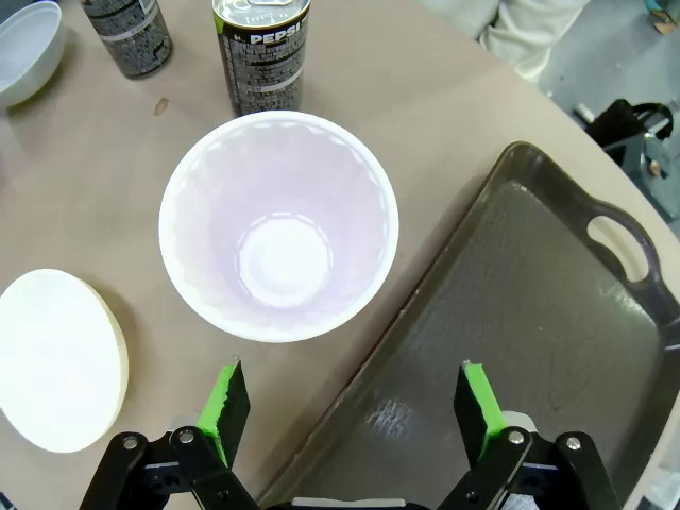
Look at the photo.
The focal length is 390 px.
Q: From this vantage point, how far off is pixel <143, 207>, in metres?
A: 0.245 metres
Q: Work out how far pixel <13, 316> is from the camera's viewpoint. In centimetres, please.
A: 17.5 centimetres
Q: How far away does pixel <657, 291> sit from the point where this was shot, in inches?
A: 10.7 inches
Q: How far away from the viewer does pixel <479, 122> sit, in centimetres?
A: 29.1 centimetres
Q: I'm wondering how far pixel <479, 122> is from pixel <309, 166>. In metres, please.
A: 0.179 metres
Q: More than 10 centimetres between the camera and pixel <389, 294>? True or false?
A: true
